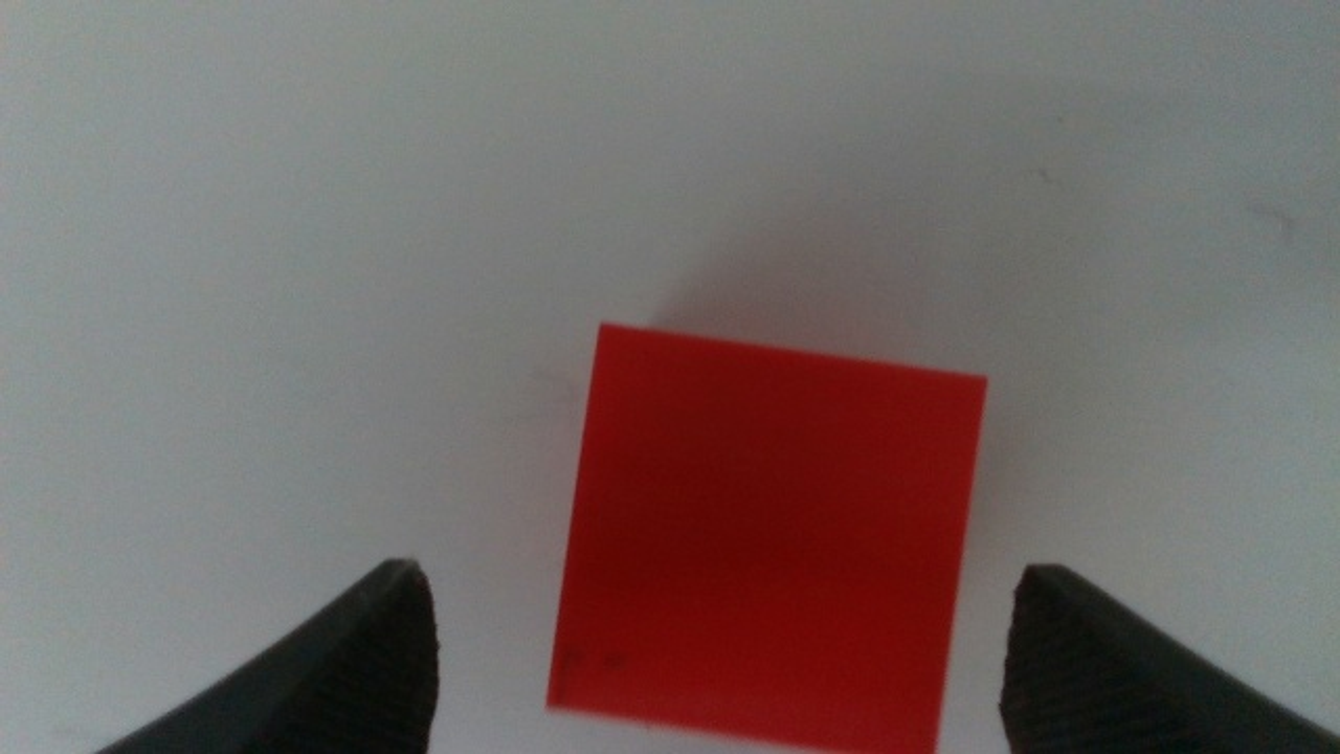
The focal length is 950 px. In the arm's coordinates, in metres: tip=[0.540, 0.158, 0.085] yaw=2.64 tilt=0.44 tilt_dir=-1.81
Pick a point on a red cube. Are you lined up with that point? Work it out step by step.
Red cube: pixel (769, 509)
Spot straight below the gripper: (732, 599)
Offset right in the image ≈ 0.005 m
Offset up in the image ≈ 0.013 m
Image right, in the arm's axes = (cos(yaw), sin(yaw)) = (cos(2.64), sin(2.64)) = (-0.877, 0.481)
Image up, in the arm's axes = (-sin(yaw), cos(yaw)) = (-0.481, -0.877)
Move = offset right · image right + offset up · image up = 0.005 · (-0.877, 0.481) + 0.013 · (-0.481, -0.877) = (-0.011, -0.009) m
Goal = tip + move = (0.540, 0.158) + (-0.011, -0.009) = (0.529, 0.149) m
Length of the move = √((-0.011)² + (-0.009)²) = 0.014 m
Lined up (within 0.02 m)? 0.014 < 0.02, so yes
